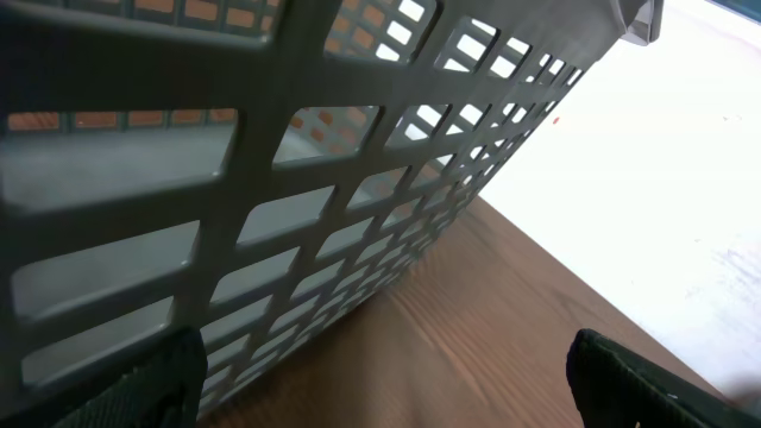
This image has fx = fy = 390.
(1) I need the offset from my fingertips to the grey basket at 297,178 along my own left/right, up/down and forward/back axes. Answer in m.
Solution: Left 0.019 meters, up 0.040 meters and forward 0.015 meters.
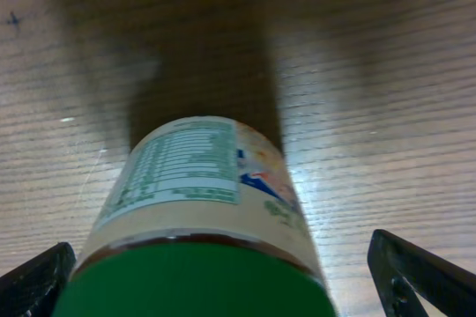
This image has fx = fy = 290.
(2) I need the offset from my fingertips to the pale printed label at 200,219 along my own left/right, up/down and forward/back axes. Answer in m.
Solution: Left 0.003 meters, up 0.034 meters and back 0.022 meters.
